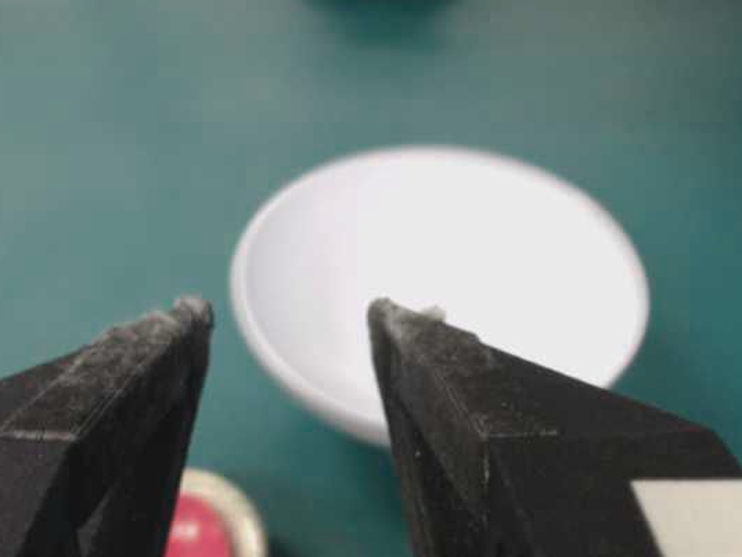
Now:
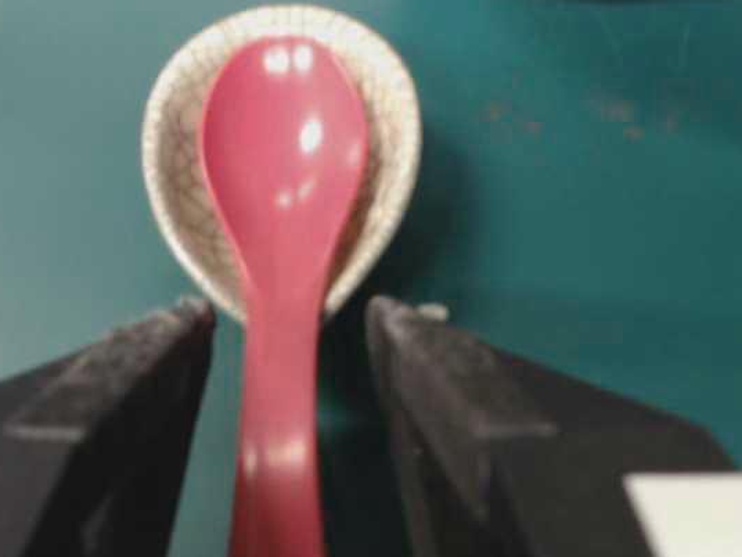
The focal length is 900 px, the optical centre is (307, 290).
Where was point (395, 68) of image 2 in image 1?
[248, 530]
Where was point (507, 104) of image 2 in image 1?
[340, 536]
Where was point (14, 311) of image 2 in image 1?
out of view
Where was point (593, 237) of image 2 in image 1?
out of view
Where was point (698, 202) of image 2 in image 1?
out of view
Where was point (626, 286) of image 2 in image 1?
out of view
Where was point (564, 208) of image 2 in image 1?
out of view
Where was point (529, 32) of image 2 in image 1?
[365, 477]
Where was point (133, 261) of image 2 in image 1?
out of view
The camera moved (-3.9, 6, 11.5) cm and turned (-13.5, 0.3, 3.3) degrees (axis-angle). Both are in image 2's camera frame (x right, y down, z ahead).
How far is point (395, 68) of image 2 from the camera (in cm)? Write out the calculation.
In image 1: (248, 530)
Lens distortion: small
Without the rotation = (248, 530) rotated by (13.5, -0.3, -3.3) degrees = (253, 316)
Parallax in y = 316 - 68 = 248 px
Pixels from centre = 316 - 290 = 26 px
Depth = (focal length × move down - pixels from centre × move ahead) / parallax = (900 × 6 - 26 × 11.5) / 248 = (5400 - 299) / 248 = 5101 / 248 = 20.6 cm
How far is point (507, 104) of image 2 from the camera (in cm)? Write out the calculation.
In image 1: (340, 536)
Lens distortion: small
Without the rotation = (340, 536) rotated by (13.5, -0.3, -3.3) degrees = (342, 316)
Parallax in y = 316 - 104 = 212 px
Pixels from centre = 316 - 290 = 26 px
Depth = (focal length × move down - pixels from centre × move ahead) / parallax = (900 × 6 - 26 × 11.5) / 212 = (5400 - 299) / 212 = 5101 / 212 = 24.1 cm
